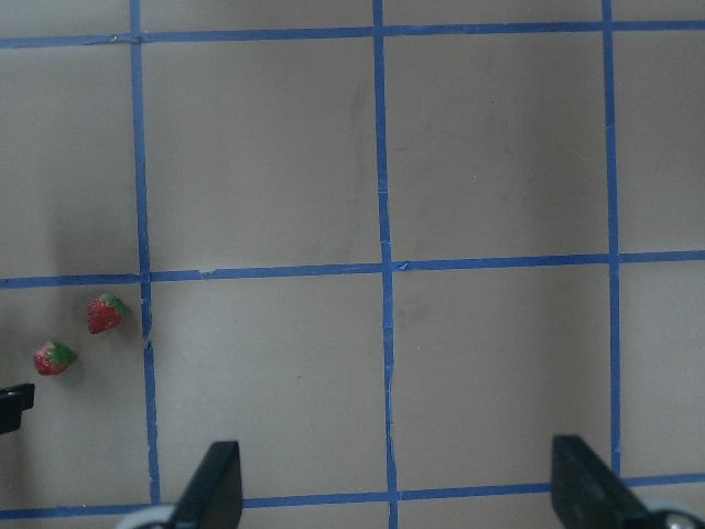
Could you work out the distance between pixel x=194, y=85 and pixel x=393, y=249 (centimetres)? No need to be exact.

approx. 26 centimetres

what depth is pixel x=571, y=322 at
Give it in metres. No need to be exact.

approx. 0.53 metres

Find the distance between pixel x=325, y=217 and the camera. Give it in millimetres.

approx. 515 millimetres

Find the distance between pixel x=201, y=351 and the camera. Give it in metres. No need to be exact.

approx. 0.52 metres

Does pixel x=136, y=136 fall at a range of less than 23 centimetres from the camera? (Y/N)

N

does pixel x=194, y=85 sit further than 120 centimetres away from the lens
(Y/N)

N

